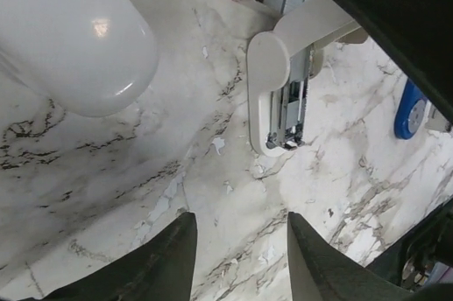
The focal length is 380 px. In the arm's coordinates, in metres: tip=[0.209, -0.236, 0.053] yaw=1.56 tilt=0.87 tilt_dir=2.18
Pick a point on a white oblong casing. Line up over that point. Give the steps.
White oblong casing: pixel (43, 10)
Spot straight below the gripper: (180, 187)
Offset right in the picture ≈ -0.059 m
Offset up in the picture ≈ 0.076 m
Picture right, in the arm's axes = (cos(yaw), sin(yaw)) = (cos(1.56), sin(1.56)) = (0.011, 1.000)
Picture up, in the arm's axes = (-sin(yaw), cos(yaw)) = (-1.000, 0.011)
Move = offset right × picture right + offset up × picture up = -0.059 × (0.011, 1.000) + 0.076 × (-1.000, 0.011) = (-0.077, -0.058) m
Goal = tip + move = (0.209, -0.236) + (-0.077, -0.058) = (0.132, -0.294) m
Length of the move = √((-0.077)² + (-0.058)²) = 0.096 m
Lined up before moving (within 0.02 m)? 0.096 ≥ 0.02, so no
